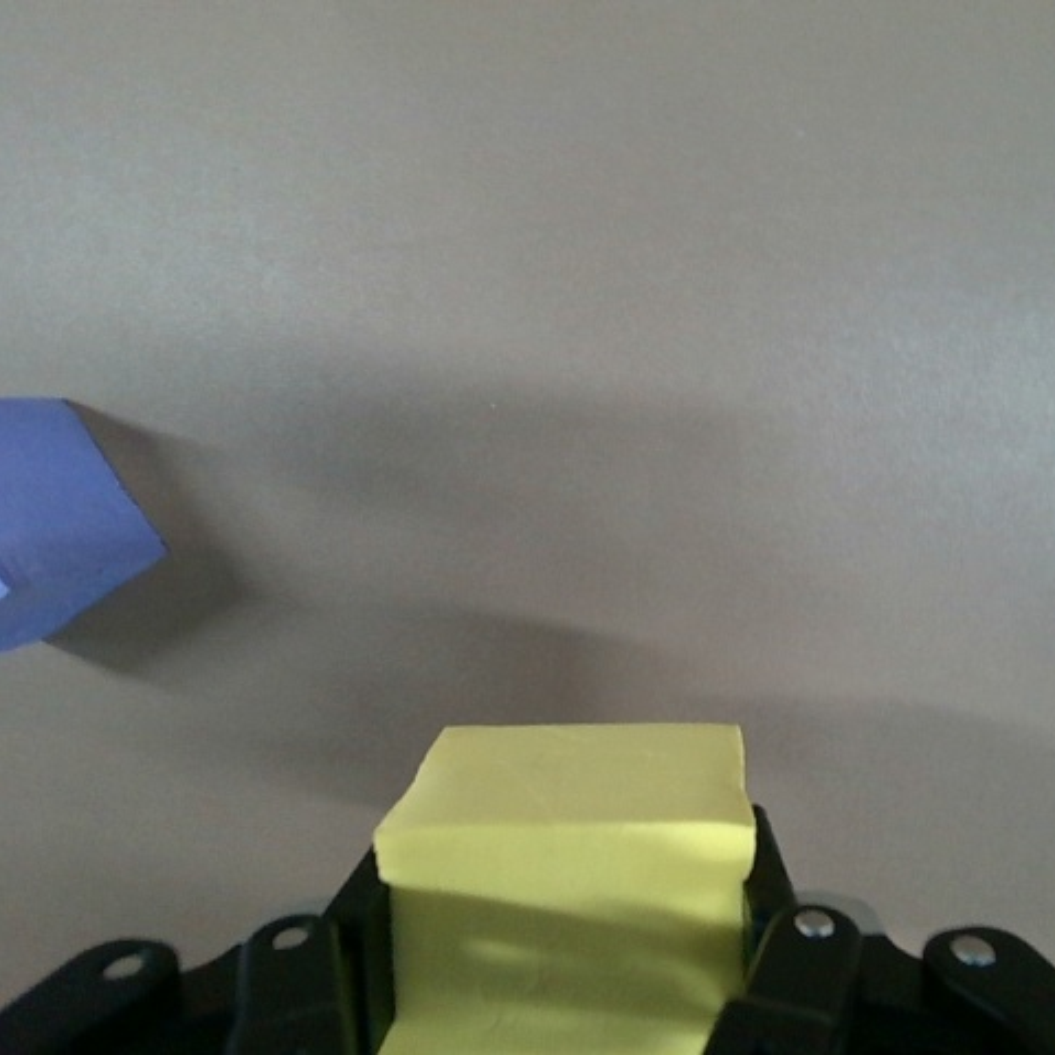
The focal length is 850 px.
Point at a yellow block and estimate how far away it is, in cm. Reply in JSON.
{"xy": [565, 867], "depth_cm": 12.3}
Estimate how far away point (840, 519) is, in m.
0.248
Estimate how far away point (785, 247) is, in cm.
23.9
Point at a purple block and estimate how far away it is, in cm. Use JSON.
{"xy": [38, 532], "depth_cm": 23.5}
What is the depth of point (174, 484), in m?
0.271
